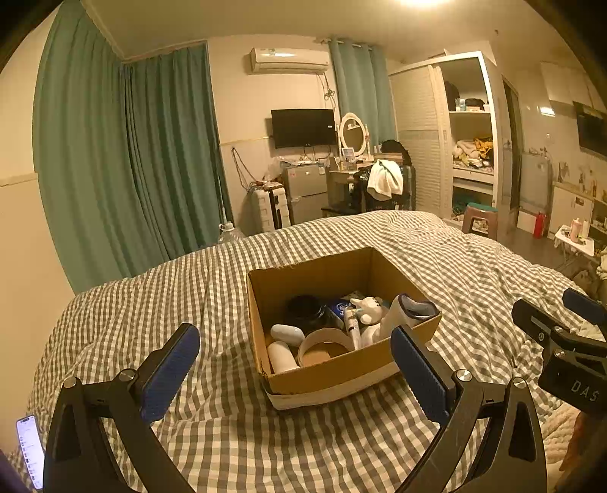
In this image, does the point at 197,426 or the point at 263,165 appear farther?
the point at 263,165

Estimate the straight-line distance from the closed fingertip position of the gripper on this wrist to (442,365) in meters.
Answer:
0.083

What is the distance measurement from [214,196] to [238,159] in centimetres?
46.1

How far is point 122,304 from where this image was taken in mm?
477

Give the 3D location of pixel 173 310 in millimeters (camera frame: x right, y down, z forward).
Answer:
(-276, 116, 477)

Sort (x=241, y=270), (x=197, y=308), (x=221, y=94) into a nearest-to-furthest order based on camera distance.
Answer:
(x=197, y=308)
(x=241, y=270)
(x=221, y=94)

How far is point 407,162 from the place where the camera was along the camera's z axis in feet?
8.254

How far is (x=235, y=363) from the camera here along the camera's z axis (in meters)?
0.334

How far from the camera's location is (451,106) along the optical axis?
1.787 metres

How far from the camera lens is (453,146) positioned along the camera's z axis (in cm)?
206.5

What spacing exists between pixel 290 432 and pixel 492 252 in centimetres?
68.2

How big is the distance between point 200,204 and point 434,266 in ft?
7.475

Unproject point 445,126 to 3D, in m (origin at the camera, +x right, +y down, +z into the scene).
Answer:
(1.694, -1.500, 1.900)

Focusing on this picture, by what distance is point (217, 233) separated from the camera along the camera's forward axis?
242.5 cm

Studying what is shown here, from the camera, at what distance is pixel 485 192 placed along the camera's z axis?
180.5 centimetres

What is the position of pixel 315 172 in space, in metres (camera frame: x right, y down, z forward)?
(0.202, -0.855, 2.179)

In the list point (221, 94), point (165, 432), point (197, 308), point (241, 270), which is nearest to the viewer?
point (165, 432)

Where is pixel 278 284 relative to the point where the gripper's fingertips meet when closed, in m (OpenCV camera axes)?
(-0.025, 0.004, 0.235)

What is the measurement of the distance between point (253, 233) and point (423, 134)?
2.387 meters

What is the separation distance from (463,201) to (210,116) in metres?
2.957

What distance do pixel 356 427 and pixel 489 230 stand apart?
212.7cm

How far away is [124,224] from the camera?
4.784 ft

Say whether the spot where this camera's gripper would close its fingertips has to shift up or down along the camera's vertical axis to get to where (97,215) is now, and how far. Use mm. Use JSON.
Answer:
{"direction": "up", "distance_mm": 306}

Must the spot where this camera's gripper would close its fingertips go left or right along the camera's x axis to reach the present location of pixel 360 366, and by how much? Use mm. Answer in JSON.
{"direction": "right", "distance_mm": 69}

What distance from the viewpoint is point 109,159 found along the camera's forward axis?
1224 millimetres

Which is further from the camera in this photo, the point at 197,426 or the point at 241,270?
the point at 241,270

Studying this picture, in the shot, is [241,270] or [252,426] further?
[241,270]
